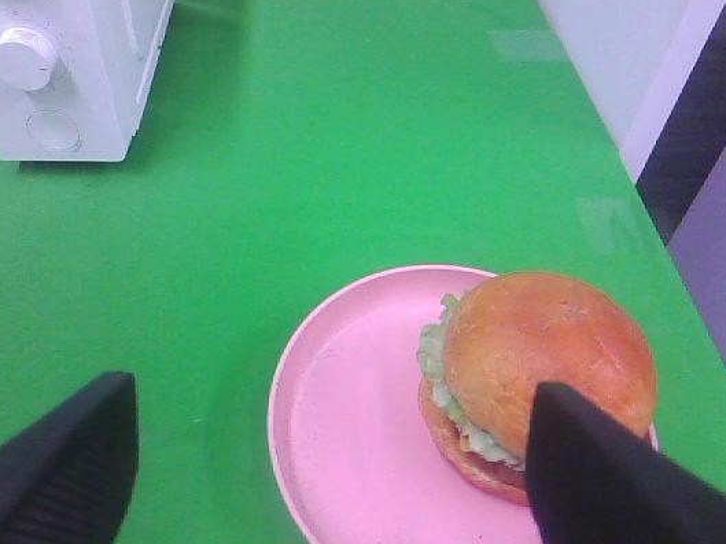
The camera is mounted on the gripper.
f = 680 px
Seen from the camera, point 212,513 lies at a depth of 13.6 inches.
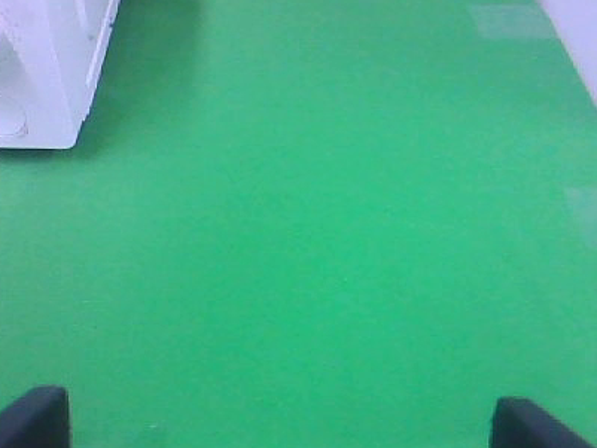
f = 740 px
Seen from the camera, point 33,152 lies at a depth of 20.3 inches.
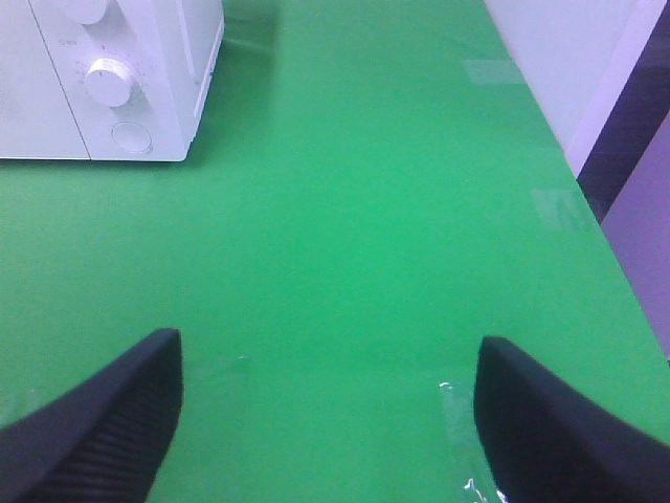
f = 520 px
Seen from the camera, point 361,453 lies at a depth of 13.1 inches.
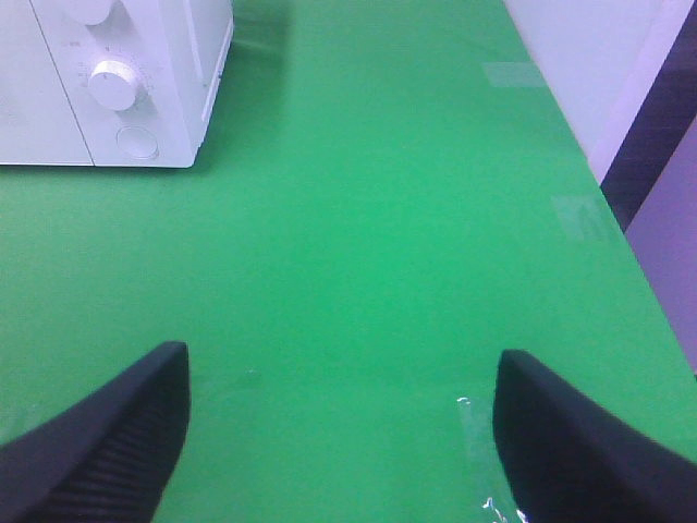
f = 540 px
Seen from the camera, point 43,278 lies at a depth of 16.8 inches.
